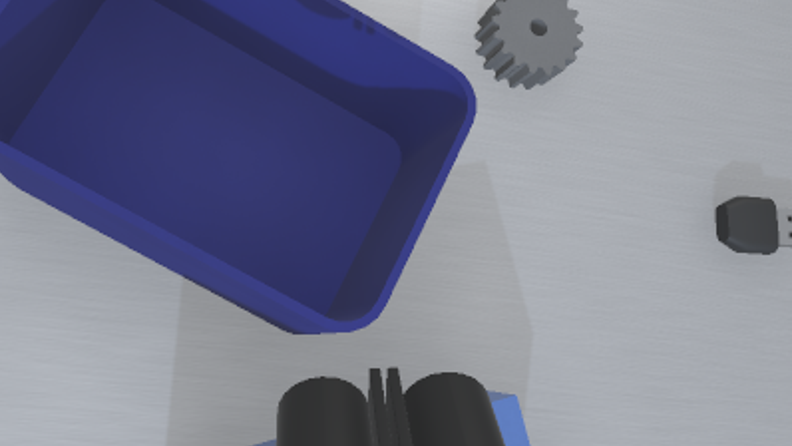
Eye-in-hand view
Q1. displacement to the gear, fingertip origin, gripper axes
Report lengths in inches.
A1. I'd say 2.3 inches right, 0.8 inches up and 5.4 inches forward.

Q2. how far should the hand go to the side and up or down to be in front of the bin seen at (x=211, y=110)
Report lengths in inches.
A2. Approximately 1.4 inches left and 0.2 inches up.

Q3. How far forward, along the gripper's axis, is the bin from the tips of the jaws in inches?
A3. 4.7 inches or so.

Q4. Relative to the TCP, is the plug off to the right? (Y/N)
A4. Y

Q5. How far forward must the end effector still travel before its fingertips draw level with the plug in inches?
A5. About 4.6 inches.

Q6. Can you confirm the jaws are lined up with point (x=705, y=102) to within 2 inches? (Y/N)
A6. N

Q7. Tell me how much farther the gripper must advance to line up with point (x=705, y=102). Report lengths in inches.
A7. Roughly 5.9 inches.

